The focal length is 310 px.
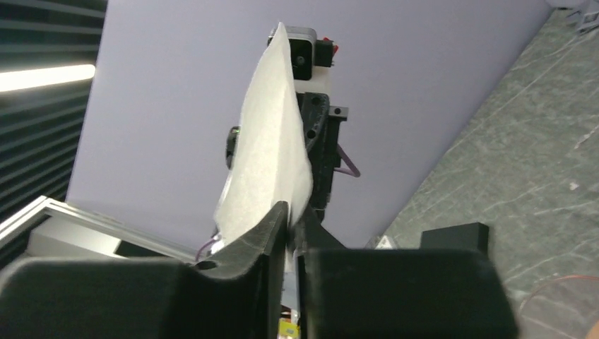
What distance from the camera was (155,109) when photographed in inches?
30.12

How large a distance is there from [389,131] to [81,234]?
374.4 centimetres

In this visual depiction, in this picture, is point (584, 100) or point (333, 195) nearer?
point (584, 100)

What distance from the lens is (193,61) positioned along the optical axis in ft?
2.343

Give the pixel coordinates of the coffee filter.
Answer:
[272, 156]

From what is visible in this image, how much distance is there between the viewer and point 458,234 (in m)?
0.597

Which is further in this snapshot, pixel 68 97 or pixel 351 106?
pixel 68 97

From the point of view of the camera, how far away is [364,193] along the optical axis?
0.869m

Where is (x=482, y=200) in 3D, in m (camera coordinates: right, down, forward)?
(0.357, 0.066, 0.611)

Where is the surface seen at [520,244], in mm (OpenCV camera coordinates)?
(355, 125, 499)

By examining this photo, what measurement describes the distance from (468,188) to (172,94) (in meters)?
0.721

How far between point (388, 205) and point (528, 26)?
54.3 centimetres

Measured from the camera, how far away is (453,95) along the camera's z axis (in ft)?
2.451

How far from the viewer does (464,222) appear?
2.077ft

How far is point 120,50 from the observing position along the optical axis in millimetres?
706

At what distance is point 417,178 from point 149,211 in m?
0.777

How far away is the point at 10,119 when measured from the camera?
2.550 metres

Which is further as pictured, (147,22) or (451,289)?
(147,22)
